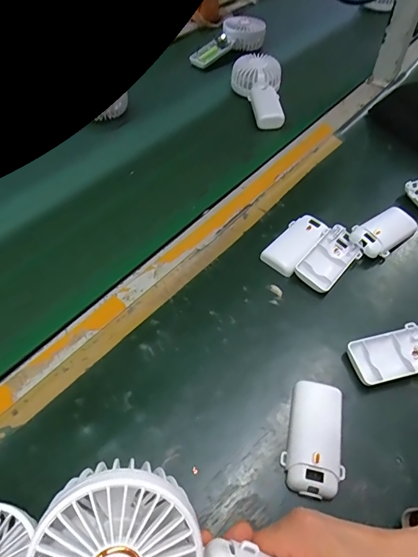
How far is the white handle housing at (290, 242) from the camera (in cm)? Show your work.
Edge pixels: (314, 217), (272, 268)
Actual size ≈ 8.0 cm
Size in pixels = √((314 − 272)² + (268 − 217)²) = 66 px
Focal length ≈ 390 px
Distance = focal length × actual size / size in pixels = 390 × 8.0 / 66 = 47.3 cm
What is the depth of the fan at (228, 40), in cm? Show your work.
Edge pixels: (190, 55), (266, 28)
Actual size ≈ 16.7 cm
Size in pixels = √((266 − 190)² + (55 − 28)²) = 81 px
Distance = focal length × actual size / size in pixels = 390 × 16.7 / 81 = 80.4 cm
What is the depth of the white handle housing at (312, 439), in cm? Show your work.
Edge pixels: (328, 384), (306, 496)
Actual size ≈ 9.9 cm
Size in pixels = √((328 − 306)² + (496 − 384)²) = 114 px
Distance = focal length × actual size / size in pixels = 390 × 9.9 / 114 = 33.9 cm
